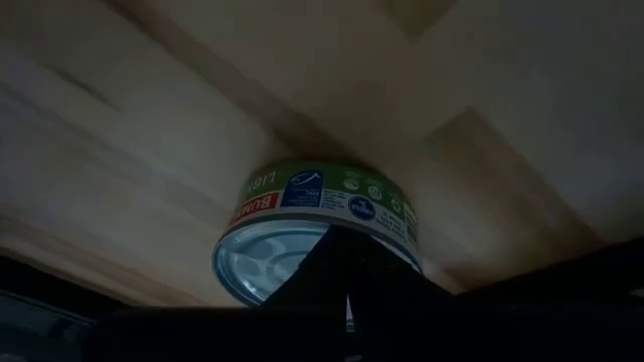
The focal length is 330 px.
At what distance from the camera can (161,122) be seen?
4.97 inches

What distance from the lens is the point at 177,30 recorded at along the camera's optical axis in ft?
0.330

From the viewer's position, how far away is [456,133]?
113 millimetres

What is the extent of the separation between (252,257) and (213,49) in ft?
0.238

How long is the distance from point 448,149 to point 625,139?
5.6cm

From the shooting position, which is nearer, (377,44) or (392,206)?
(377,44)

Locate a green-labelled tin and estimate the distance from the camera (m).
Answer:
(299, 206), 0.106 m

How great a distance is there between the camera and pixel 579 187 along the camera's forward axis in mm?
122

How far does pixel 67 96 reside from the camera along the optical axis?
0.404 ft

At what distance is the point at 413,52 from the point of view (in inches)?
3.79

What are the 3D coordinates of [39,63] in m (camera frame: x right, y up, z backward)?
(-0.102, 0.043, -0.115)

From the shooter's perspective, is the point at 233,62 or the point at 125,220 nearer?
the point at 233,62

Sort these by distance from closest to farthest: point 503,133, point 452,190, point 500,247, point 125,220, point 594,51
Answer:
point 594,51
point 503,133
point 452,190
point 500,247
point 125,220

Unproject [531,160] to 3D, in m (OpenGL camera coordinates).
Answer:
(0.075, 0.008, -0.117)

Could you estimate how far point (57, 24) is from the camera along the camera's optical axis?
0.104m

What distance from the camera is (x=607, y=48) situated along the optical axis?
8.9 cm

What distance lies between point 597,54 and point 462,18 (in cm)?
4.0

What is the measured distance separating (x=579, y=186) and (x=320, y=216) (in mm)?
100
